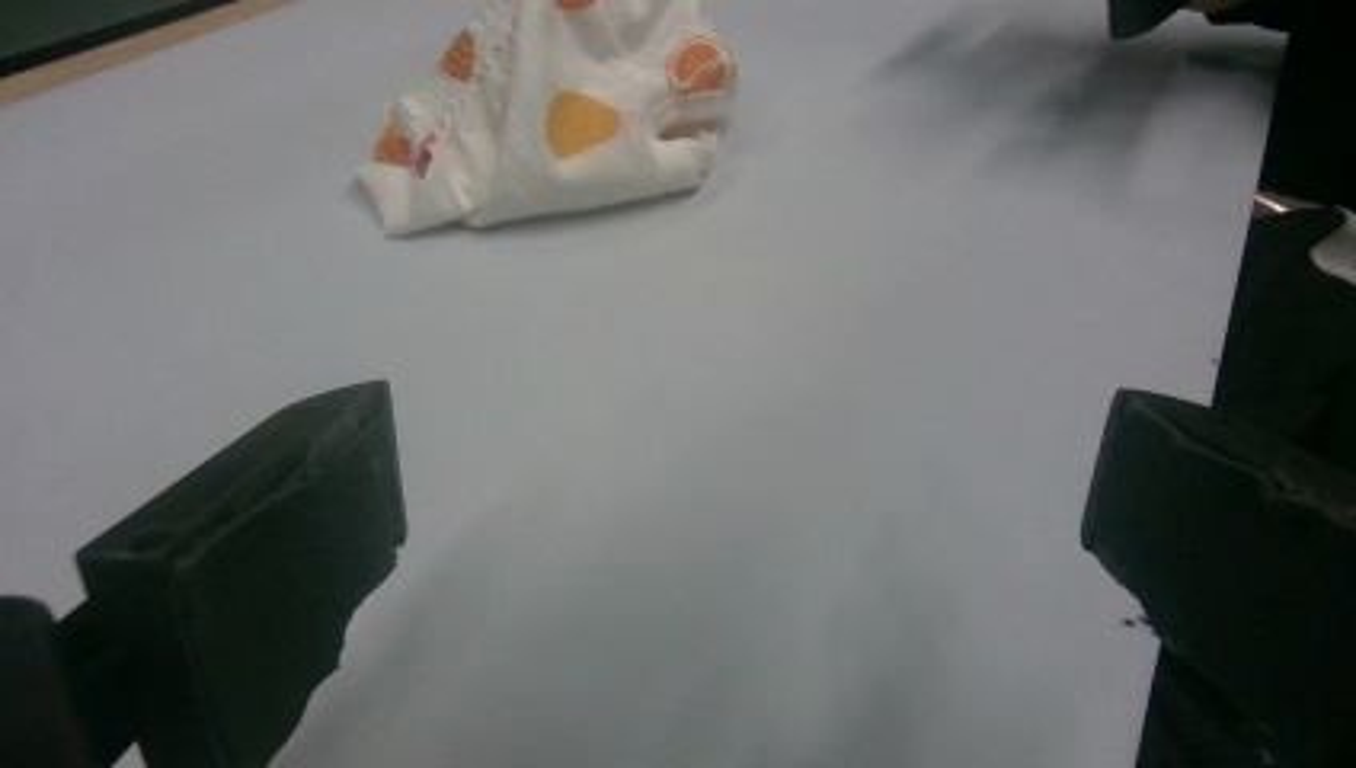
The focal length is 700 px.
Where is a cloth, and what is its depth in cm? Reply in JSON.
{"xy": [551, 110], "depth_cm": 24.4}
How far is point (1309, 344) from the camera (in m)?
0.225
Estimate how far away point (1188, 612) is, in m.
0.072
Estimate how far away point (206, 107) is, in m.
0.327
